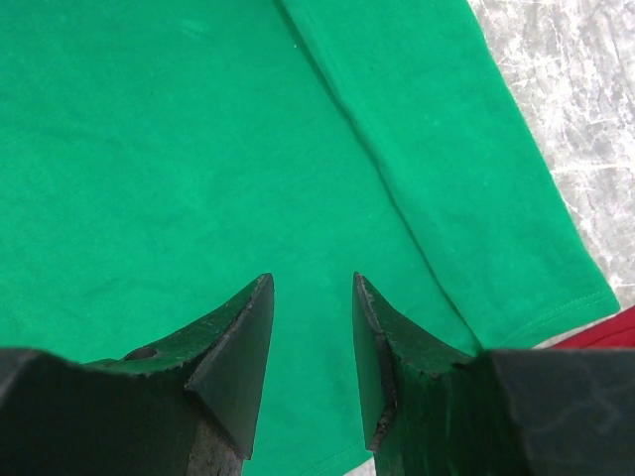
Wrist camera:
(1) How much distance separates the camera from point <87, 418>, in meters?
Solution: 0.042
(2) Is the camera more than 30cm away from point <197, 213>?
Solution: No.
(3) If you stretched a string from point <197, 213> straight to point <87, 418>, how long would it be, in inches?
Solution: 8.2
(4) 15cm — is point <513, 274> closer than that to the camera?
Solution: No.
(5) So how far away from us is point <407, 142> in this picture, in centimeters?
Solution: 25.0
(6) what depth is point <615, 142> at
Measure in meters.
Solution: 0.278
